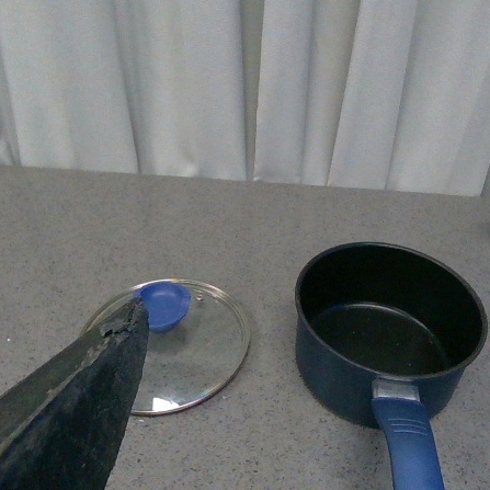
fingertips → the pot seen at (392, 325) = 387 mm
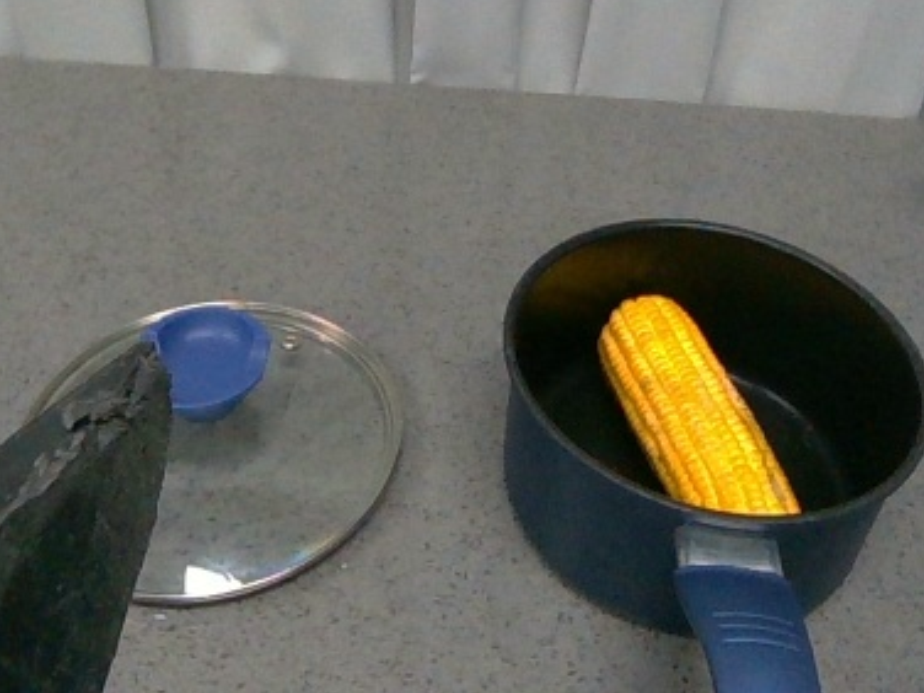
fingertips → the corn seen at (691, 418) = 305 mm
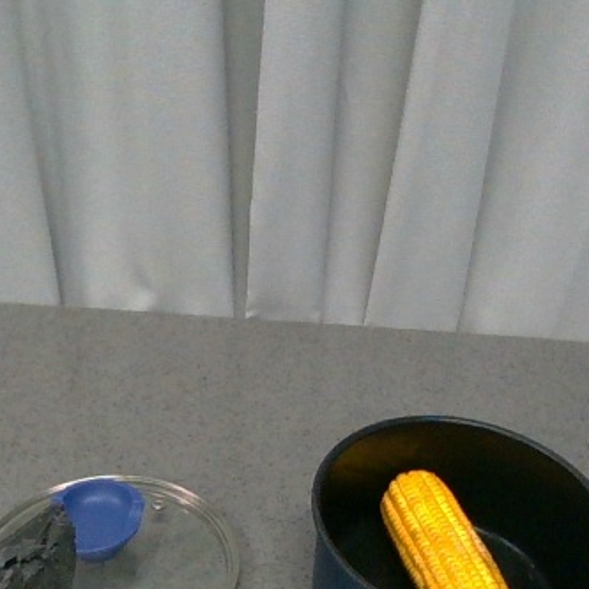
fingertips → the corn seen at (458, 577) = 295 mm
